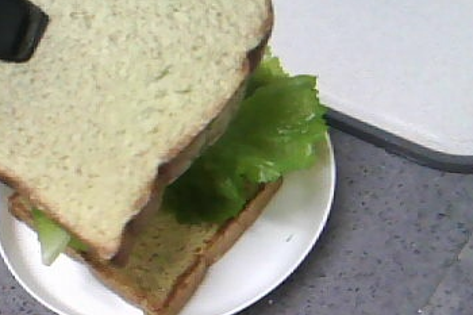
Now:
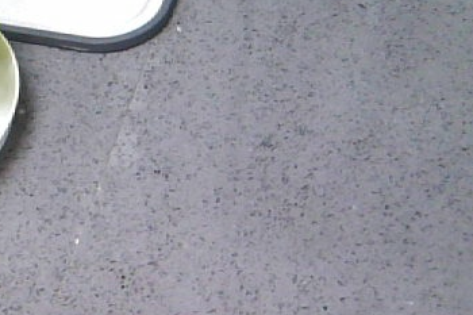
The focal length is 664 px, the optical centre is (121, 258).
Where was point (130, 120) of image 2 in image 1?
[455, 275]
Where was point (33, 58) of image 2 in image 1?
[352, 157]
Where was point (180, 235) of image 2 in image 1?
out of view
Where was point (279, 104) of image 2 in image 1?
out of view
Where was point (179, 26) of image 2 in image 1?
out of view
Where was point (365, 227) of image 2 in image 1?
out of view
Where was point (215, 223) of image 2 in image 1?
out of view
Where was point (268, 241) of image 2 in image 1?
out of view
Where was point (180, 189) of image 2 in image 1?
out of view
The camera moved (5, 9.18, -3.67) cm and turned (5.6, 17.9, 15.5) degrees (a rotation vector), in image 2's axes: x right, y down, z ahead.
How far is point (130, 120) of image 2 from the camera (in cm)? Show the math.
Same point in image 1: (455, 275)
Lens distortion: small
Corrected for the turn = (455, 275) rotated by (-5.6, -17.9, -15.5) degrees = (228, 280)
Disparity in y = 280 - 120 = 160 px
Pixels from centre = 280 - 258 = 22 px
Depth = (focal length * move down - pixels from centre * move ahead) / disparity = (664 * 9.18 - 22 * (-3.67)) / 160 = (6095.52 - (-80.74)) / 160 = 6176.26 / 160 = 38.6 cm
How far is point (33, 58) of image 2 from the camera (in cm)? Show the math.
Same point in image 1: (352, 157)
Lens distortion: small
Corrected for the turn = (352, 157) rotated by (-5.6, -17.9, -15.5) degrees = (112, 198)
Disparity in y = 198 - 58 = 140 px
Pixels from centre = 198 - 258 = -60 px
Depth = (focal length * move down - pixels from centre * move ahead) / disparity = (664 * 9.18 - (-60) * (-3.67)) / 140 = (6095.52 - 220.2) / 140 = 5875.32 / 140 = 42.0 cm
